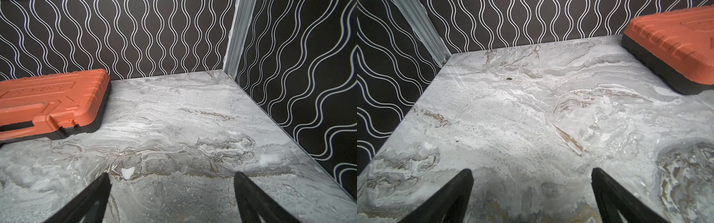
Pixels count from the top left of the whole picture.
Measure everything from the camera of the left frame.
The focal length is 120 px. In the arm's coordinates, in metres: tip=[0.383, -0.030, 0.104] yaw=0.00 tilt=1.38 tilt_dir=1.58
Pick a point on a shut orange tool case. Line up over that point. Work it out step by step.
Shut orange tool case: pixel (48, 102)
Spot straight below the gripper: (175, 219)
Error right in the picture ≈ -0.244 m
Error up in the picture ≈ 0.150 m
Picture right, in the arm's axes = (cos(yaw), sin(yaw)) = (cos(0.00), sin(0.00)) = (1.000, 0.000)
Picture up, in the arm's axes = (-sin(yaw), cos(yaw)) = (0.000, 1.000)
Move = error right × picture right + error up × picture up = -0.244 × (1.000, 0.000) + 0.150 × (0.000, 1.000) = (-0.244, 0.150) m
New position = tip + move = (0.383, -0.030) + (-0.244, 0.150) = (0.139, 0.120) m
Distance to move = √((-0.244)² + 0.150²) = 0.286 m
Lined up already (within 0.02 m)? 0.286 ≥ 0.02, so no
